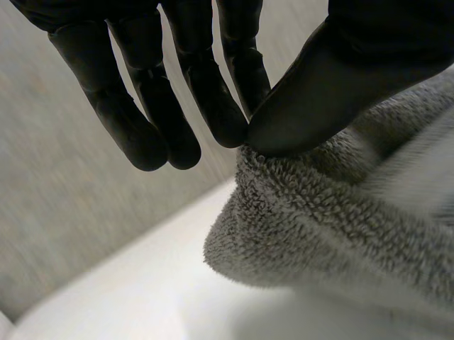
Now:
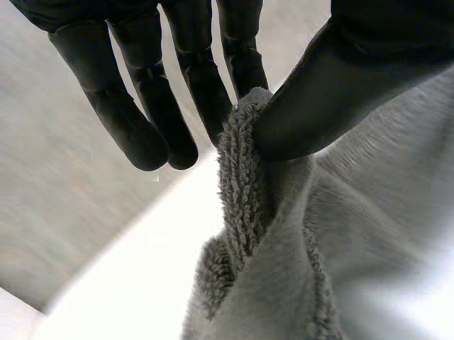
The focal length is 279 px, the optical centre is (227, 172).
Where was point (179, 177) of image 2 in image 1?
[183, 204]
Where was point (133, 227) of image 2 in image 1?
[127, 247]
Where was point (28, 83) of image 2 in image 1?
[53, 89]
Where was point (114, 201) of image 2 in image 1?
[113, 218]
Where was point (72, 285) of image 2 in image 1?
[52, 298]
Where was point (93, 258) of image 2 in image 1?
[79, 273]
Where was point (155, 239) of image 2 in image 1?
[147, 269]
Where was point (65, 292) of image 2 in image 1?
[43, 305]
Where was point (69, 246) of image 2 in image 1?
[58, 256]
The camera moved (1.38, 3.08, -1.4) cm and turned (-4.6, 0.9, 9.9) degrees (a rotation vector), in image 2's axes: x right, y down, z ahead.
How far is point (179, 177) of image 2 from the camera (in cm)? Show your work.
Same point in image 1: (183, 204)
Lens distortion: small
With the camera's turn undone = (183, 204) rotated by (4.6, -0.9, -9.9) degrees = (183, 189)
Disparity in y = 189 - 177 = 12 px
Pixels from centre = 189 - 172 = 17 px
Depth = (focal length × move down - pixels from centre × move ahead) / disparity = (279 × 3.08 - 17 × (-1.4)) / 12 = (859.32 - (-23.8)) / 12 = 883.12 / 12 = 73.6 cm
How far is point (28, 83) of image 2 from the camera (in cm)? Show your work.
Same point in image 1: (53, 89)
Lens distortion: small
With the camera's turn undone = (53, 89) rotated by (4.6, -0.9, -9.9) degrees = (29, 96)
Disparity in y = 96 - 83 = 13 px
Pixels from centre = 96 - 172 = -76 px
Depth = (focal length × move down - pixels from centre × move ahead) / disparity = (279 × 3.08 - (-76) × (-1.4)) / 13 = (859.32 - 106.4) / 13 = 752.92 / 13 = 57.9 cm
